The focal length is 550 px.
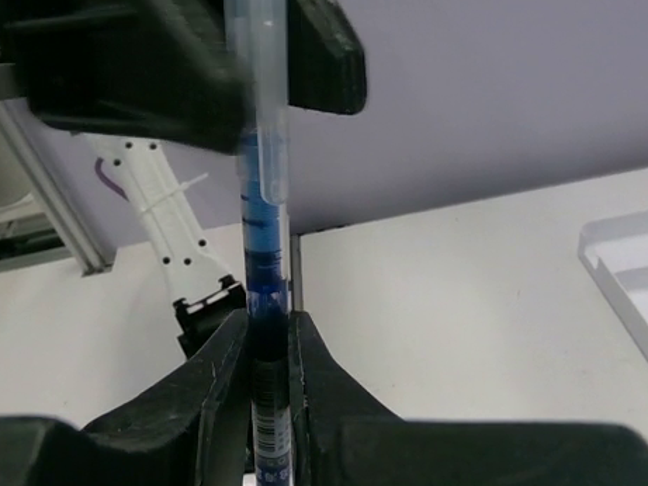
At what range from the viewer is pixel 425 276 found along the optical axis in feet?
2.22

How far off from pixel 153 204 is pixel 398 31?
35.9cm

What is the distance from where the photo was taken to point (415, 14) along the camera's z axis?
0.64 meters

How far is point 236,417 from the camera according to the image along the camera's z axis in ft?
0.35

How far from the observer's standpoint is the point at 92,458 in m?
0.04

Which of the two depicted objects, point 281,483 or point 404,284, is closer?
point 281,483

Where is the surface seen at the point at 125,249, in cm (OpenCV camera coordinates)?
(-30.6, 1.0, 83.4)

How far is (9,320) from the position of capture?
762 mm

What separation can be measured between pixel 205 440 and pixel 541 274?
0.62m

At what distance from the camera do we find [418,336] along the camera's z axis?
1.991 ft

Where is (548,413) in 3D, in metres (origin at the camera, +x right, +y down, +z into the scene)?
(0.205, 0.156, 0.511)

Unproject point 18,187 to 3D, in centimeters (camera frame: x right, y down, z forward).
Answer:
(-57.9, -10.6, 101.1)

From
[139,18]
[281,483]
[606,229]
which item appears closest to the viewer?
[139,18]

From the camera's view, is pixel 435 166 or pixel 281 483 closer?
pixel 281 483

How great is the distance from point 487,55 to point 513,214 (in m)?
0.20

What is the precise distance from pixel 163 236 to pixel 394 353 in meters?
0.27

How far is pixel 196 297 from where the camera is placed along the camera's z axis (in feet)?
1.60

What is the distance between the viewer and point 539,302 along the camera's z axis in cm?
61.1

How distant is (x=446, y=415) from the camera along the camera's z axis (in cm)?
53.0

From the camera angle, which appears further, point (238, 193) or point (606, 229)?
point (238, 193)

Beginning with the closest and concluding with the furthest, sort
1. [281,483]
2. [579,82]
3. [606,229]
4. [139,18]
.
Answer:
[139,18] < [281,483] < [606,229] < [579,82]

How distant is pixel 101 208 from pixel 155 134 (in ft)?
2.40

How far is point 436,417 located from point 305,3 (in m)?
0.48
